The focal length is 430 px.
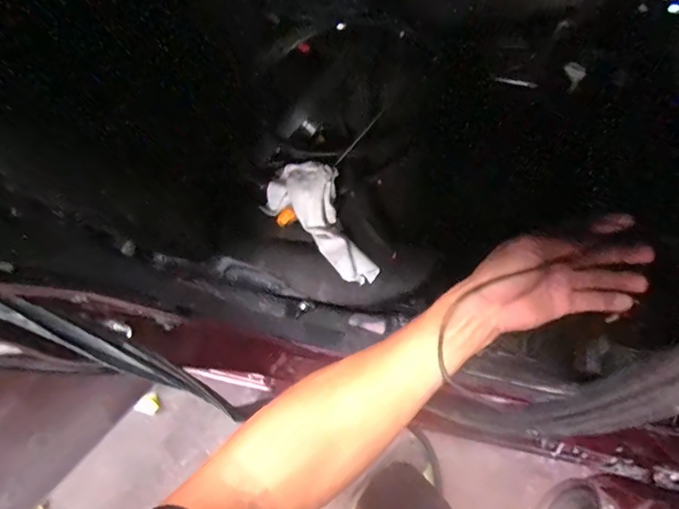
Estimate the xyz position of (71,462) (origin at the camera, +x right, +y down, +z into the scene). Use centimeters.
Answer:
(-47.9, 37.2, 76.1)

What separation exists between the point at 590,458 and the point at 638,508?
25.4cm

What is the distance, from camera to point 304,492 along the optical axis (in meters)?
0.314

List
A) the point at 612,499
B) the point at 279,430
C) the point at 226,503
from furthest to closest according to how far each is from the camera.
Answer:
the point at 612,499 > the point at 279,430 > the point at 226,503

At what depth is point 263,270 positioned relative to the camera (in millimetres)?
848

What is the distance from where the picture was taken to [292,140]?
826 millimetres

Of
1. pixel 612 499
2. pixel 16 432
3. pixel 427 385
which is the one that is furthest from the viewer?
pixel 612 499

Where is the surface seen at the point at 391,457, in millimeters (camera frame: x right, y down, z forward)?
(143, 562, 1176)

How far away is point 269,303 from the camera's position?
95.7 centimetres

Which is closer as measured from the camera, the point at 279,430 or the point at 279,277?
the point at 279,430

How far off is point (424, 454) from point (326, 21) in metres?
1.086

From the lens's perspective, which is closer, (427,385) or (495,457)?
(427,385)

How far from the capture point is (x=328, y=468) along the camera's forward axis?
0.323m

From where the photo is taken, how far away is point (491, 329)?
38.4 centimetres

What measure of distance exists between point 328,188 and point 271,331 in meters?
0.300

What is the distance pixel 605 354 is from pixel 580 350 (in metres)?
0.045

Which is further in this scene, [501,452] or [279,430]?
[501,452]

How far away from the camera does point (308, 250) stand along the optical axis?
0.845 meters

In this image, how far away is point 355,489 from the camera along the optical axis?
46.93 inches

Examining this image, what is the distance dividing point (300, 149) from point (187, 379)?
0.470 metres

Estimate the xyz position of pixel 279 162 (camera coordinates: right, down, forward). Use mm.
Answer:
(-118, -181, 838)

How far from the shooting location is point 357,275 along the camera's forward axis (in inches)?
29.77

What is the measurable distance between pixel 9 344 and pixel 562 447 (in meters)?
1.025
